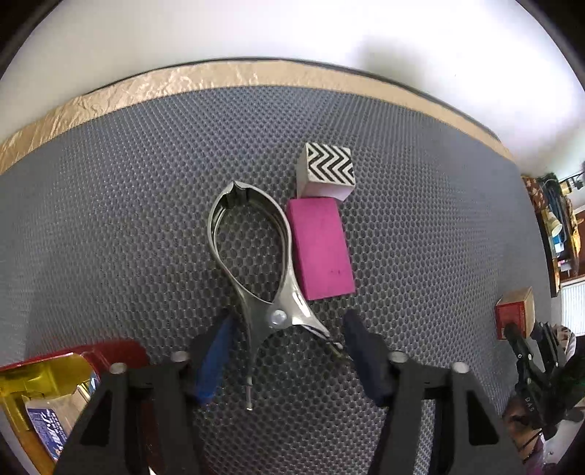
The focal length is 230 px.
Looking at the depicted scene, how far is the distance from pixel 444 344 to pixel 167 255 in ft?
0.747

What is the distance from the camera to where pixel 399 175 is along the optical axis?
178 millimetres

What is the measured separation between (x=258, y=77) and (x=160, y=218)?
0.173m

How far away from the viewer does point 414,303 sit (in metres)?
0.152

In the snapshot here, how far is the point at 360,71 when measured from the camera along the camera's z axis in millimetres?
224

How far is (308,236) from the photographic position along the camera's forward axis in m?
0.130

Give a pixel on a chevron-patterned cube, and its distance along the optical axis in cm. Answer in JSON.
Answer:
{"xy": [327, 168], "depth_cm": 13.1}

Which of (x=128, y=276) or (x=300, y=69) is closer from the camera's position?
(x=128, y=276)

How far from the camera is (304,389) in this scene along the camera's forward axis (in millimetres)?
123

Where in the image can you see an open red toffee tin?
(44, 376)

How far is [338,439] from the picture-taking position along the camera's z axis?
116mm

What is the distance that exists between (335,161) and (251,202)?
0.061 meters

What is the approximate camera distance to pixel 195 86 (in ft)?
0.537

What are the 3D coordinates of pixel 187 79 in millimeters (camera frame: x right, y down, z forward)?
(-104, -179, 164)

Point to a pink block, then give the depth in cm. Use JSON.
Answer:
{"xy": [322, 252], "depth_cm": 12.9}

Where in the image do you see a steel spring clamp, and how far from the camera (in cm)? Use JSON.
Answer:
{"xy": [282, 318], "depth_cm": 11.5}

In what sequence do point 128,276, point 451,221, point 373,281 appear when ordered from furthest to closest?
point 451,221 > point 373,281 > point 128,276

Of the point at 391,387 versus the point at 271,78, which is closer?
the point at 391,387

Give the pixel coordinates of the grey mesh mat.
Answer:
[110, 219]

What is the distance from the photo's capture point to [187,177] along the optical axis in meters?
0.141

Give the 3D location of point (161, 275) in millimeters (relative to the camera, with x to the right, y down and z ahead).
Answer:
(-78, 14, 123)

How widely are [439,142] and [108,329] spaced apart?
37.8 cm
